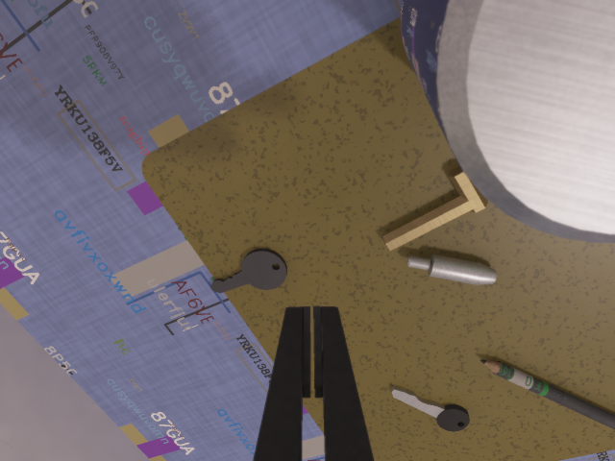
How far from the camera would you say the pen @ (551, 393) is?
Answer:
Looks like 0.246 m.
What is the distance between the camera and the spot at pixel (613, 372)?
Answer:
Roughly 0.244 m from the viewpoint.
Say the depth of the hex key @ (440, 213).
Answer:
It's roughly 0.207 m from the lens.
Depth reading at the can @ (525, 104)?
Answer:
Depth: 0.073 m.
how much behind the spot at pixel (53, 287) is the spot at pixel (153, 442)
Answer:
Something like 0.054 m.
